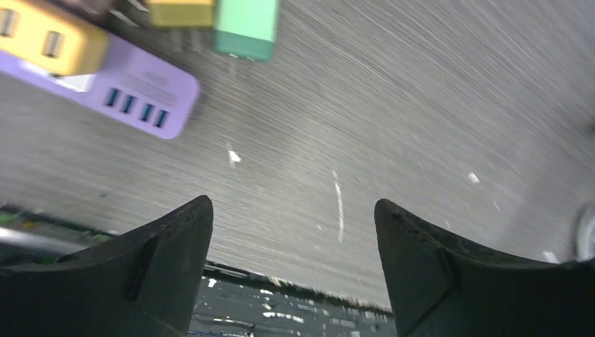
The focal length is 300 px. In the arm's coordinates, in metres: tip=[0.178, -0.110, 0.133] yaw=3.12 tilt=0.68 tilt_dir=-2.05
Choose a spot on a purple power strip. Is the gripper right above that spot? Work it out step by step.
Purple power strip: at (141, 91)
Going straight down, the gripper lands at: (245, 154)
Error right in the picture ≈ -0.073 m
Error up in the picture ≈ 0.054 m
Picture right, in the arm's axes = (cos(yaw), sin(yaw)) = (cos(3.12), sin(3.12)) = (-1.000, 0.022)
Picture up, in the arm's axes = (-sin(yaw), cos(yaw)) = (-0.022, -1.000)
Move = error right * picture right + error up * picture up = -0.073 * (-1.000, 0.022) + 0.054 * (-0.022, -1.000) = (0.072, -0.056) m
New position = tip + move = (0.178, -0.110) + (0.072, -0.056) = (0.250, -0.166) m
Distance to move = sqrt(0.072^2 + (-0.056)^2) = 0.091 m
Lined up (within 0.02 m)? 0.091 >= 0.02, so no
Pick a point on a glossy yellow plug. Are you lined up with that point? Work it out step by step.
Glossy yellow plug: at (184, 17)
Going straight down, the gripper lands at: (245, 154)
Error right in the picture ≈ -0.041 m
Error up in the picture ≈ 0.101 m
Picture right, in the arm's axes = (cos(yaw), sin(yaw)) = (cos(3.12), sin(3.12)) = (-1.000, 0.022)
Picture up, in the arm's axes = (-sin(yaw), cos(yaw)) = (-0.022, -1.000)
Move = error right * picture right + error up * picture up = -0.041 * (-1.000, 0.022) + 0.101 * (-0.022, -1.000) = (0.039, -0.102) m
New position = tip + move = (0.178, -0.110) + (0.039, -0.102) = (0.217, -0.212) m
Distance to move = sqrt(0.039^2 + (-0.102)^2) = 0.109 m
Lined up (within 0.02 m)? 0.109 >= 0.02, so no
